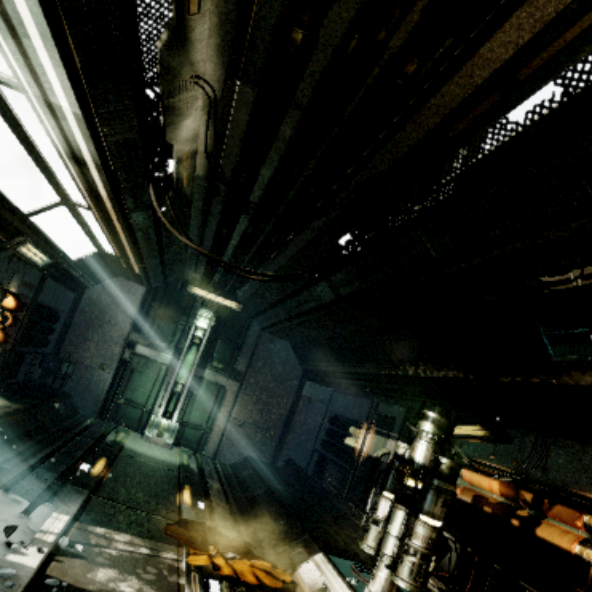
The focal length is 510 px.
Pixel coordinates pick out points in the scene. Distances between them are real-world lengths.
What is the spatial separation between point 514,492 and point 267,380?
9.19 m

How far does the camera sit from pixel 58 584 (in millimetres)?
4454

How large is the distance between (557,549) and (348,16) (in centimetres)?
600

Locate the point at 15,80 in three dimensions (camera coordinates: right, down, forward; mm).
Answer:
(-2384, -1799, 4304)

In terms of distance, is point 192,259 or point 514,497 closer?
point 514,497

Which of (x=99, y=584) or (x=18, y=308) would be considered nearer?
(x=99, y=584)

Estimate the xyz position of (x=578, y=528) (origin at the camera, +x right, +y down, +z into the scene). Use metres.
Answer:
(3.22, 2.70, 5.90)

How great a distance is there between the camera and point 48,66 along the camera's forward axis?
3848 millimetres

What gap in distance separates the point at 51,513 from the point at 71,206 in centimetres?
464

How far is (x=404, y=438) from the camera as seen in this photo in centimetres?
1047

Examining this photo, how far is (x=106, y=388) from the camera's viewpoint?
557 inches

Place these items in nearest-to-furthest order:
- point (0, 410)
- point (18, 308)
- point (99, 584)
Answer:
1. point (99, 584)
2. point (0, 410)
3. point (18, 308)

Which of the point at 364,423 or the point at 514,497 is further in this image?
the point at 364,423

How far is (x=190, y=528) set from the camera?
7288 millimetres

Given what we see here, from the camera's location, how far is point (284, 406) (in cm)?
1529

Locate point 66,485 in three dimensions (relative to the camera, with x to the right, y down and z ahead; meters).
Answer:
(-3.42, 2.83, 7.17)

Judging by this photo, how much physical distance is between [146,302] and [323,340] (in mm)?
5767

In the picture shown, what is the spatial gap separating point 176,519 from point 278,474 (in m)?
5.87

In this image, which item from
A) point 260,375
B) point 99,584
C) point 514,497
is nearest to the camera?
point 99,584

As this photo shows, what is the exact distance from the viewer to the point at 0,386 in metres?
10.6

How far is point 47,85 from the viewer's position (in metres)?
4.17

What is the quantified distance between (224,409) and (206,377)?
1.08m

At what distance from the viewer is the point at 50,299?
11946 millimetres
